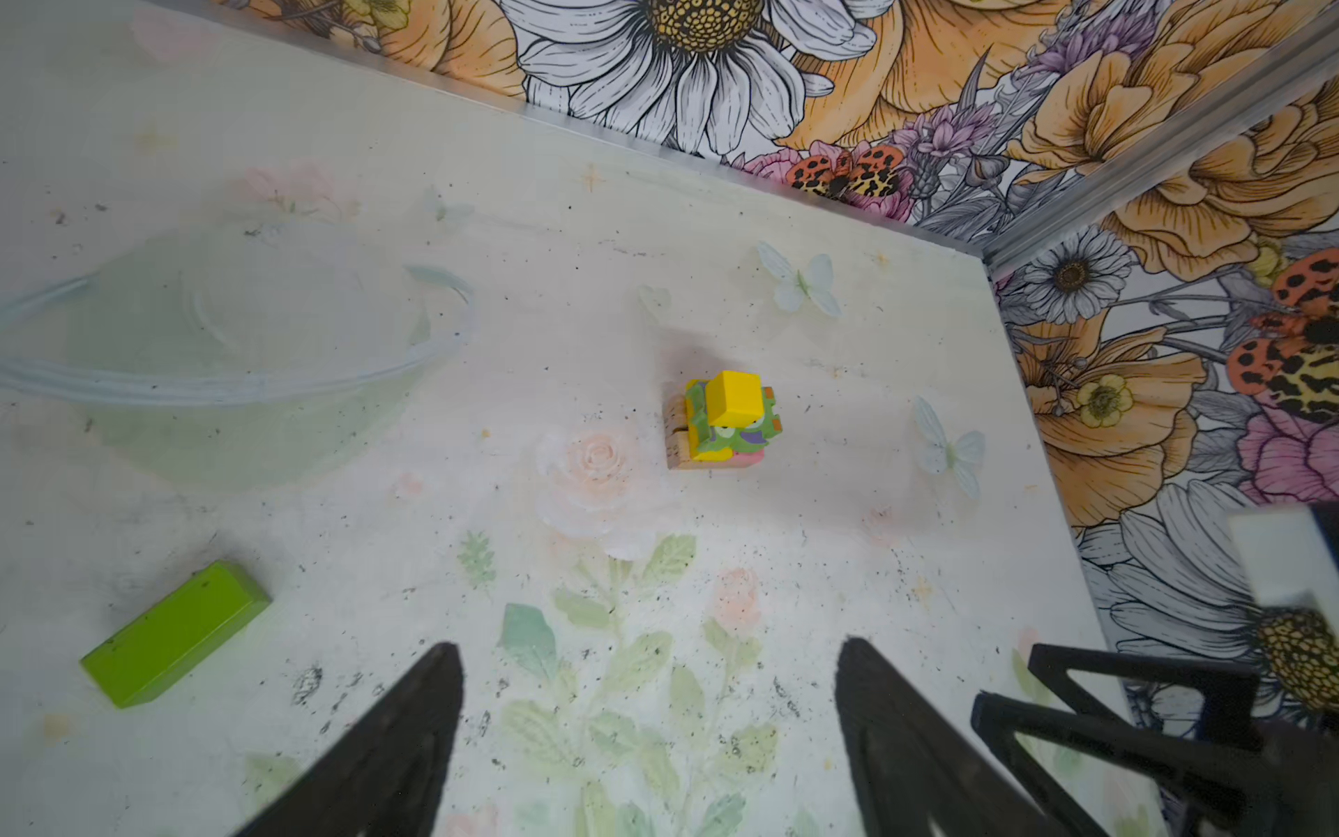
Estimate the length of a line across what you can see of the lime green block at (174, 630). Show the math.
Real size ≈ 3.4 cm
Endpoints: (155, 605), (199, 662)
Size in the image = √((199 − 155)² + (662 − 605)²) = 72 px
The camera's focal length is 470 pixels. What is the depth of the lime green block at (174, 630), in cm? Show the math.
Distance from the camera = focal length × real size / size in the image = 470 × 3.4 / 72 = 22.2 cm
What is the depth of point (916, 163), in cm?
58.6
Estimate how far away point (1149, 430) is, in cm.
55.3
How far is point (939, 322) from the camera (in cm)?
59.4
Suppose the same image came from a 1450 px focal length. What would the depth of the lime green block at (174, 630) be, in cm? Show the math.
Distance from the camera = focal length × real size / size in the image = 1450 × 3.4 / 72 = 68.5 cm
